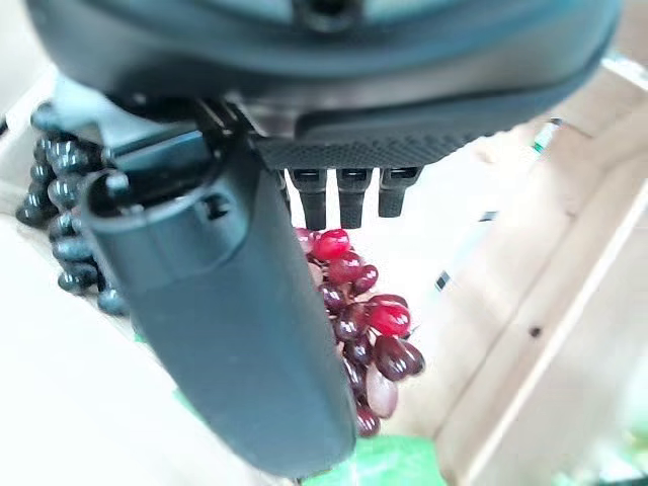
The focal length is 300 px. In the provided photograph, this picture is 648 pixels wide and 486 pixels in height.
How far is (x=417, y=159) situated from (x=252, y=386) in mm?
67

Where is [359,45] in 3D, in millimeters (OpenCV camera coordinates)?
(5, -27, 40)

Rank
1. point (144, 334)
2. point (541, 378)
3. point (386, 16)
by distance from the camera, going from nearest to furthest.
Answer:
point (386, 16) < point (144, 334) < point (541, 378)

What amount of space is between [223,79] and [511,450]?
0.240 meters

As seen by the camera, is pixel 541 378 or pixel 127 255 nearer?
pixel 127 255

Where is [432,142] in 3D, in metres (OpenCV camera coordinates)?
(0.024, -0.024, 0.066)

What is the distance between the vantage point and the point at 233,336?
6.1 cm

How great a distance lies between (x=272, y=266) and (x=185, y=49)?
37 millimetres

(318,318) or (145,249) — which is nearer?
(145,249)

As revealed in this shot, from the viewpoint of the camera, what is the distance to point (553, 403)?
7.49 inches

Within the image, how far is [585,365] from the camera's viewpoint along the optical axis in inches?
7.74

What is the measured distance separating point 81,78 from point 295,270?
48 millimetres

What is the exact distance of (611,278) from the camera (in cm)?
21.1

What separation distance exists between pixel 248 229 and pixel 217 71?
25 mm

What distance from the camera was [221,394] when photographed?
6.8 cm

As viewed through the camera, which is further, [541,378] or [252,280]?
[541,378]

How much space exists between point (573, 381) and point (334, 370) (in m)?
0.200

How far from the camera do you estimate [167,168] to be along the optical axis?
0.168 feet

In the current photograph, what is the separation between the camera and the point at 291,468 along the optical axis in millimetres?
89

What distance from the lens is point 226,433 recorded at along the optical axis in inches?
2.96

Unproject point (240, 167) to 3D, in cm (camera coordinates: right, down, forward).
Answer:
(-1.5, -1.5, 5.4)

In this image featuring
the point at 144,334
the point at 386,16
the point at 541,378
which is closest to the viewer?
the point at 386,16

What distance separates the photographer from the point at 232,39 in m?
0.039
